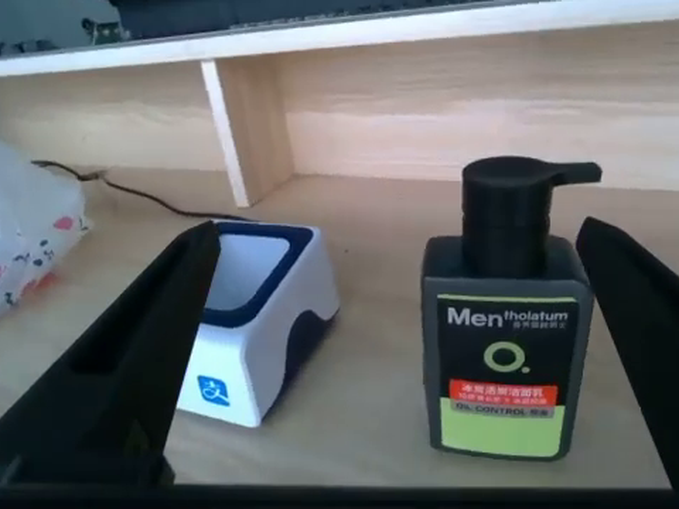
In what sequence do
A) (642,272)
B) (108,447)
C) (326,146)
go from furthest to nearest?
(326,146) > (642,272) > (108,447)

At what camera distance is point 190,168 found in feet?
2.233

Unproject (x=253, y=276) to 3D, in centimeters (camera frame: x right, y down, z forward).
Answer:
(-4.8, 1.3, 26.9)

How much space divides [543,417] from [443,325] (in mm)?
62

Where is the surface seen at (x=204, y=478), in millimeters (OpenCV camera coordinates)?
(-64, 108, 225)

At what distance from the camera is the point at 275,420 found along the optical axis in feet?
0.828

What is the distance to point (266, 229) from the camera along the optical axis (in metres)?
0.298

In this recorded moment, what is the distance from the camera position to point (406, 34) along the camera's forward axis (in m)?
0.363

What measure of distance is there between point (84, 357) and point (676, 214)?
0.440 meters

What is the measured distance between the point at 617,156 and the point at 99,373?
0.462 metres

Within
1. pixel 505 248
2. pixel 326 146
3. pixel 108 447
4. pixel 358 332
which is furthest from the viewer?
pixel 326 146

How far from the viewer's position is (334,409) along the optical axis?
0.830 feet

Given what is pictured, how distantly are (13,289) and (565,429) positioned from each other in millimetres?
417

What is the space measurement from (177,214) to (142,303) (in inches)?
18.31

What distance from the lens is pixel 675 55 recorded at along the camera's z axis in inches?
13.94

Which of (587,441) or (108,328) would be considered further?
(587,441)

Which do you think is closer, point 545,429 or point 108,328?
point 108,328

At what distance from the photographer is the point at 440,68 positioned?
45.0 centimetres

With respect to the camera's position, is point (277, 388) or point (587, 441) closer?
point (587, 441)

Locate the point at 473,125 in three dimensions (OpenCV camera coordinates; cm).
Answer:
(13.7, -13.2, 46.4)

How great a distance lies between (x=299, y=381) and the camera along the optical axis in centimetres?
27.7

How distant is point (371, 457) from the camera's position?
0.736 ft

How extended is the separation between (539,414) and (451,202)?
0.302 metres
